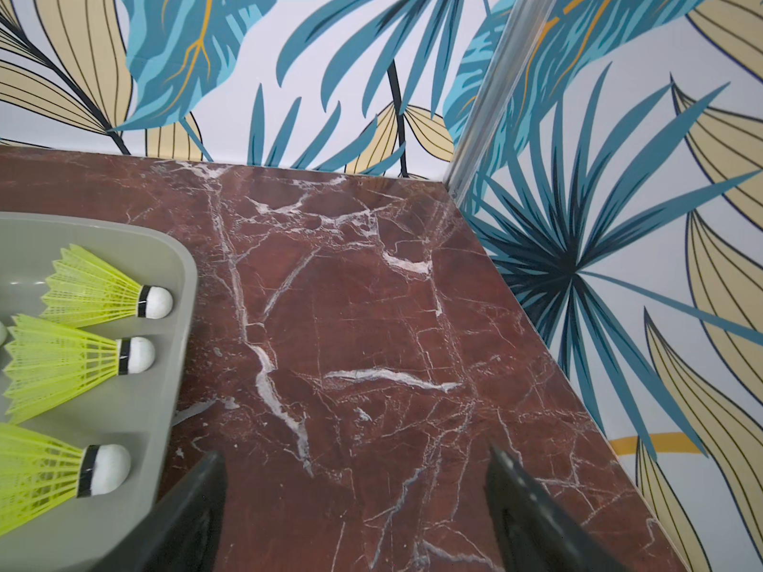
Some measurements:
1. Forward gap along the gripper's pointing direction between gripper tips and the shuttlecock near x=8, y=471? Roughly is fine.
4cm.
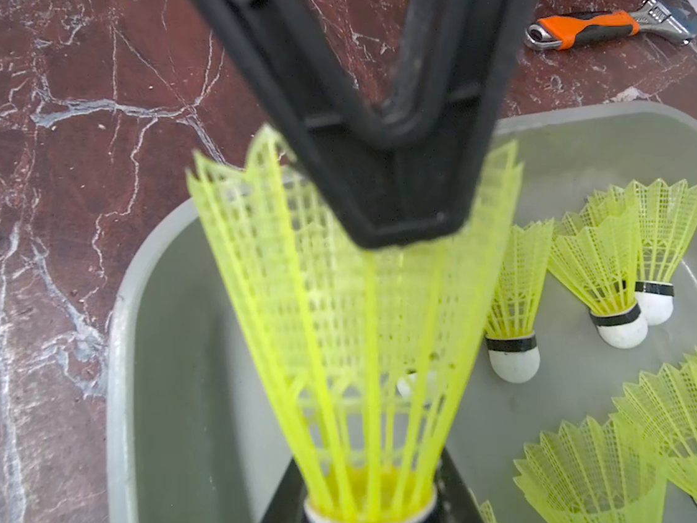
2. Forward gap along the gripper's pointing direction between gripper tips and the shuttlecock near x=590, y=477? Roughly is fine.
8cm.
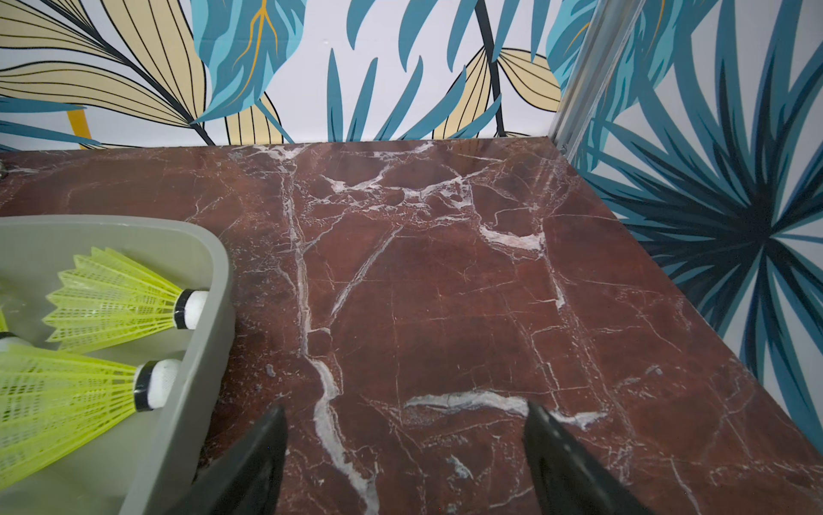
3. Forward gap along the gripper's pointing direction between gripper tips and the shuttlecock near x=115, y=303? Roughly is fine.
8cm.
